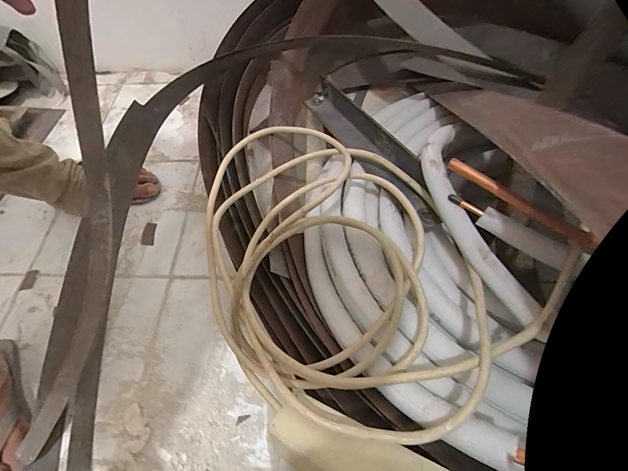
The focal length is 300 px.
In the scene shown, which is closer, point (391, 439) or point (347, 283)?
point (391, 439)

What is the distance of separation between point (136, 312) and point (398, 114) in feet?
2.117

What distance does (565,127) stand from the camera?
29.7 centimetres

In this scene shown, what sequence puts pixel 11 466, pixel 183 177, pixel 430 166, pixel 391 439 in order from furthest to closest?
pixel 183 177
pixel 11 466
pixel 430 166
pixel 391 439

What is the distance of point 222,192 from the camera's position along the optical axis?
0.512 meters

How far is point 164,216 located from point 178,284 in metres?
0.171

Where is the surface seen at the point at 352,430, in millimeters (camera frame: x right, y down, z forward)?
(38, 190, 296)

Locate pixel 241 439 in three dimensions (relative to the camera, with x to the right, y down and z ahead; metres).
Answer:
(-0.114, 0.317, 0.474)

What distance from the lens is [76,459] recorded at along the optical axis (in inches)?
18.05

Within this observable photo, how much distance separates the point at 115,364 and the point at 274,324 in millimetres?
328

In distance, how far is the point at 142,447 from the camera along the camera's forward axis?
0.474 meters

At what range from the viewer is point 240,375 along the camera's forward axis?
1.695ft

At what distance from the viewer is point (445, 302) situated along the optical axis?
0.406 metres

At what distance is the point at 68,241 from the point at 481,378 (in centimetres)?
79.5

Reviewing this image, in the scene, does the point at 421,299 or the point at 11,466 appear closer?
the point at 421,299

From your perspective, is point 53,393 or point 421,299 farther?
point 53,393

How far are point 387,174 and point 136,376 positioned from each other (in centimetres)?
54.8

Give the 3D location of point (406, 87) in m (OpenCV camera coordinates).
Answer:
(0.246, -0.397, 0.815)

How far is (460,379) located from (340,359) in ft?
0.455

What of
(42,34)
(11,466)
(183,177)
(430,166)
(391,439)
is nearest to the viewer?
(391,439)

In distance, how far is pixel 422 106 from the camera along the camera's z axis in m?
0.592

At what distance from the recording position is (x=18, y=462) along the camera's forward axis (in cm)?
45.0

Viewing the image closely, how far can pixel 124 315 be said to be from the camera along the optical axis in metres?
0.575
